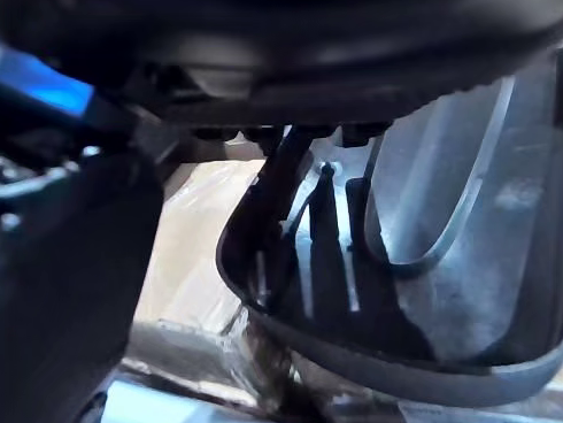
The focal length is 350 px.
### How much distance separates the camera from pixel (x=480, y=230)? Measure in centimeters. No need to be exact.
16

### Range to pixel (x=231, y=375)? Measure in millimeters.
173

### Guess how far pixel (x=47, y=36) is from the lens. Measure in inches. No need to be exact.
2

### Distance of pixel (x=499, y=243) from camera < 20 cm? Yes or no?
yes

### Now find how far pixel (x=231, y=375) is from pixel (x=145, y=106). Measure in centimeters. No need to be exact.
15

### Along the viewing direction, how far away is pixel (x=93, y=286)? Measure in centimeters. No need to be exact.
5

